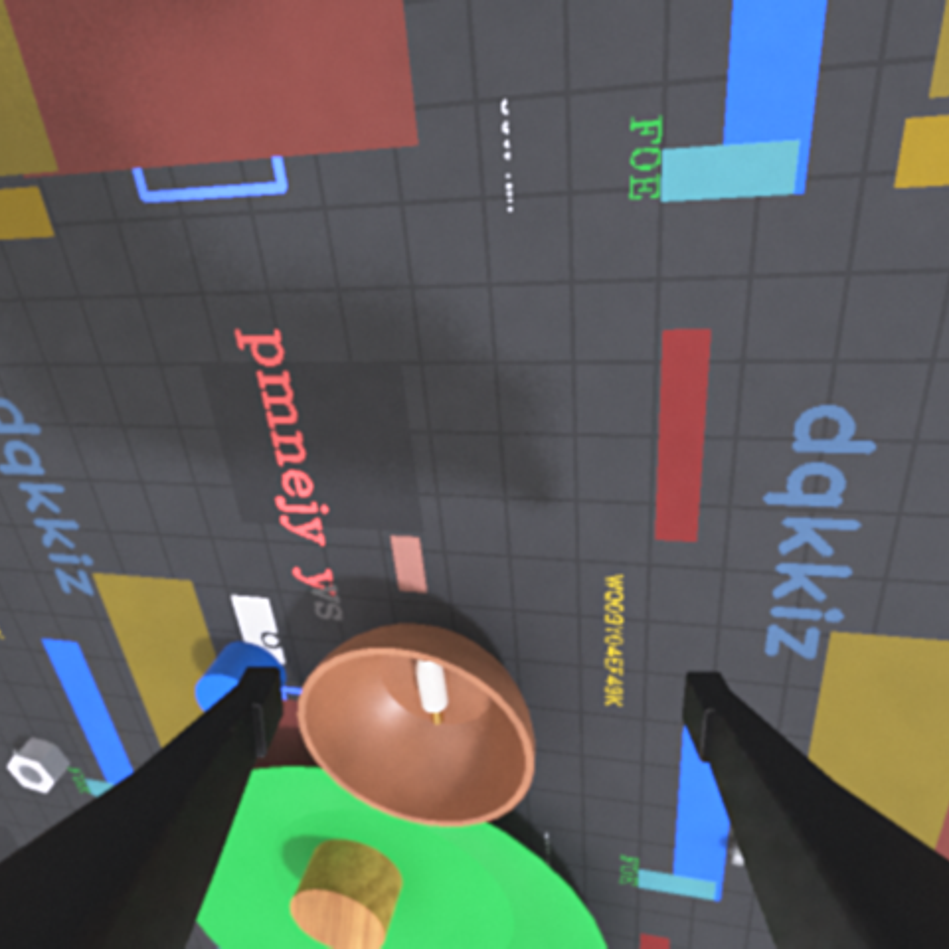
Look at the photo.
1. How close are the fingertips to the plug near [431, 689], distance-wise? Round it. Write numbers in words.
thirteen centimetres
2. Looking down the gripper's axis, how far ahead of the tips is the cylinder near [346, 896]? Round it. Write numbers in words.
thirteen centimetres
3. What would it take, sideways and vertically, for the arm to point at the plate near [433, 866]? Round it. Write numbers in words.
left by two centimetres / down by twenty centimetres
4. Give the lateral move that would center the gripper on the cap near [232, 669]. Round it. Write numbers in words.
left by eleven centimetres
5. How far in the gripper's pointing direction does the nut near [38, 764] lie beyond the fingertips? Round it. Write numbers in words.
eighteen centimetres
